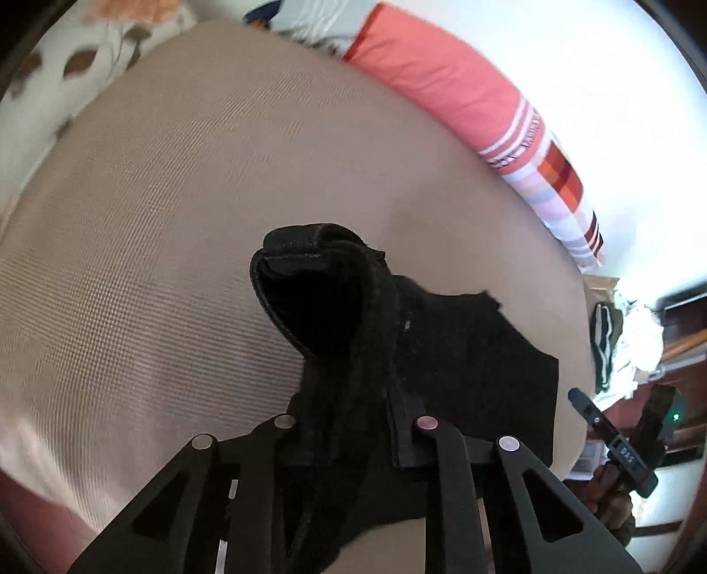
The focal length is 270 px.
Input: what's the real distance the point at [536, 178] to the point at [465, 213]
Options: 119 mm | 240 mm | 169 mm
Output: 240 mm
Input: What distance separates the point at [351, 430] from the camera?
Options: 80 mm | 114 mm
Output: 80 mm
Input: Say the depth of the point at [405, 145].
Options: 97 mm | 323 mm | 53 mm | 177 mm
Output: 323 mm
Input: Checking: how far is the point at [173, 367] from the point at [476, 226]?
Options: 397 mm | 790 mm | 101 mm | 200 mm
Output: 397 mm
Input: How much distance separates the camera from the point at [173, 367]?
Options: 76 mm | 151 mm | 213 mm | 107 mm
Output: 151 mm
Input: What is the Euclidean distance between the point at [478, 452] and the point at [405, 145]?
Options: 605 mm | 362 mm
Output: 362 mm
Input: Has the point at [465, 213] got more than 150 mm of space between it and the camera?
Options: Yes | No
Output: Yes
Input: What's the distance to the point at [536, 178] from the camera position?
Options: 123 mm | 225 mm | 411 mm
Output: 411 mm
